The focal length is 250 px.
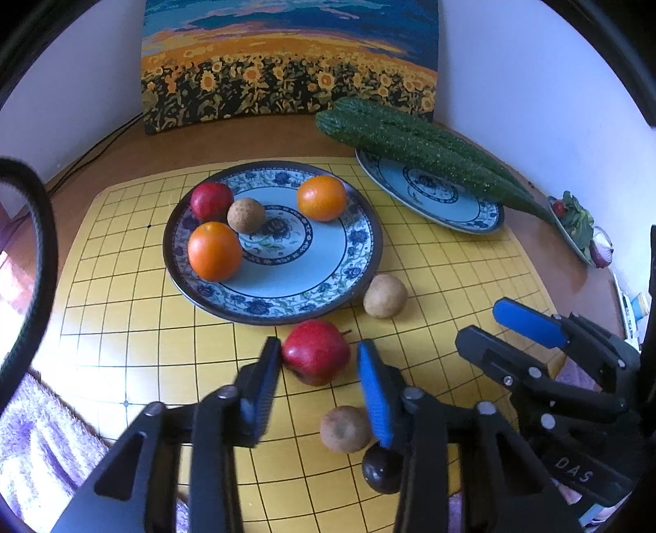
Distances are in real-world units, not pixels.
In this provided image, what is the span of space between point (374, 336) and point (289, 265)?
0.068 m

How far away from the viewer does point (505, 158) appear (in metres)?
0.379

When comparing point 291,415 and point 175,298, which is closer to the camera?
point 291,415

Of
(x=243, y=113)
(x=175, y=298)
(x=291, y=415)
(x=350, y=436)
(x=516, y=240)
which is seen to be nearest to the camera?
(x=350, y=436)

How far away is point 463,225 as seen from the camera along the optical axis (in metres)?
0.198

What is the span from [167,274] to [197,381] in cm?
7.5

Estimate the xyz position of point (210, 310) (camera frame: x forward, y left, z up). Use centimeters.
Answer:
(12.1, 5.5, -1.6)

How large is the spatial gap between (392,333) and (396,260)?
58 millimetres

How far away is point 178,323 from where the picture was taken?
0.429 feet

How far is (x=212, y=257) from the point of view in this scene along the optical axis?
12.3 centimetres

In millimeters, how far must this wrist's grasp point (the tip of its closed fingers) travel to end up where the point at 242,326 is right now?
44

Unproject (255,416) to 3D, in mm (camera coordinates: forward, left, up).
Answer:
(70, 20, -43)

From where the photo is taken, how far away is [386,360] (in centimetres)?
13.6

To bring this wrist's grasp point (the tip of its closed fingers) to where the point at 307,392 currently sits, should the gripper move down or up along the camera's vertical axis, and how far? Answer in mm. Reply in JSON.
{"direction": "down", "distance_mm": 24}

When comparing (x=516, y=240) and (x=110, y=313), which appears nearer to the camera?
(x=110, y=313)

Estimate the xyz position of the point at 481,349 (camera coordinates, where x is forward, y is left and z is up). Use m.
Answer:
(0.103, -0.082, -0.035)

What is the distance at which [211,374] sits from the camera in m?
0.119

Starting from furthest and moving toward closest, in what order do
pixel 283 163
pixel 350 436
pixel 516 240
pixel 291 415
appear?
pixel 516 240 > pixel 283 163 > pixel 291 415 > pixel 350 436

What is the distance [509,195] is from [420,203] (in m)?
0.111

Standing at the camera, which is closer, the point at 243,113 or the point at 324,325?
the point at 324,325

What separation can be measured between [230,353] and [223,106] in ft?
1.100

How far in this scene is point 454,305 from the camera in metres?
0.163

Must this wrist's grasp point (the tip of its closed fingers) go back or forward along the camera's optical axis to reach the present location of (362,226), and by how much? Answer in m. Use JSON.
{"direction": "forward", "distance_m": 0.047}

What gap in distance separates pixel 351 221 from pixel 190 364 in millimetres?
145

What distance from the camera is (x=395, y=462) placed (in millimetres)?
86

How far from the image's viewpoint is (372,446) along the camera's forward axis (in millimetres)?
98

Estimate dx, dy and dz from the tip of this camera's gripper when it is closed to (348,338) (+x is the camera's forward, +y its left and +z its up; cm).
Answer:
(1.0, -1.8, 0.1)
